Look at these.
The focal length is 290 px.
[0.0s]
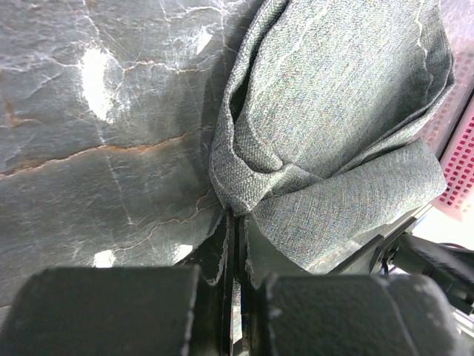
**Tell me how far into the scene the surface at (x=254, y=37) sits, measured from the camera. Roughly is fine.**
around 117 mm

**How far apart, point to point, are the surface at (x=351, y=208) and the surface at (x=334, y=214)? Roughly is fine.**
around 16 mm

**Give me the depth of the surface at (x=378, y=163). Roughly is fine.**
around 223 mm

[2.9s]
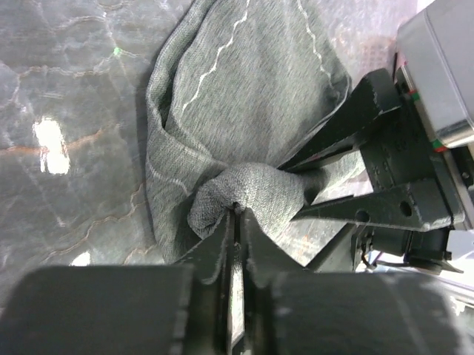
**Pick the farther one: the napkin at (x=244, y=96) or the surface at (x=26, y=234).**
the napkin at (x=244, y=96)

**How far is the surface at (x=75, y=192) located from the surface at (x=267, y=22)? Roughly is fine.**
around 170 mm

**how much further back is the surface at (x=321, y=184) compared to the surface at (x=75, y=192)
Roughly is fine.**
around 90 mm

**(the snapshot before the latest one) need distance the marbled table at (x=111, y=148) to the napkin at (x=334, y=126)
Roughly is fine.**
around 145 mm

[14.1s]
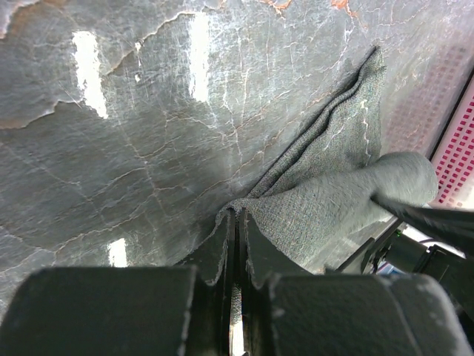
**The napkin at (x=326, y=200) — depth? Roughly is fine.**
around 187 mm

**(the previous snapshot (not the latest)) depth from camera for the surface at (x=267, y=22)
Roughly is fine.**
around 207 mm

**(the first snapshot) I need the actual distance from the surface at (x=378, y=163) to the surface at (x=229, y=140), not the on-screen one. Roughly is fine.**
around 148 mm

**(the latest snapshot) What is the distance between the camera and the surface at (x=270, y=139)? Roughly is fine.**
around 159 mm

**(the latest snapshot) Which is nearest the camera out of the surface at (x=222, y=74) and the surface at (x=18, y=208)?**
the surface at (x=18, y=208)

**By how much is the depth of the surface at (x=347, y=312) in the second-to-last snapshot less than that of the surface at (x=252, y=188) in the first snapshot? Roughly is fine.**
97 mm

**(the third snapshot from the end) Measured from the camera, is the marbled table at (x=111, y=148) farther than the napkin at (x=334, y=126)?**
no

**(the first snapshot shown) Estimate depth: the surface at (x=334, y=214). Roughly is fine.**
around 175 mm

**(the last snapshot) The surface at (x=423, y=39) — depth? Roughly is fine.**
around 253 mm

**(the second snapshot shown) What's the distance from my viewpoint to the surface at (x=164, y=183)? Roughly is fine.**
around 154 mm

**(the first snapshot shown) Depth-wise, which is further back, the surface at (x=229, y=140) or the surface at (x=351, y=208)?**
the surface at (x=351, y=208)

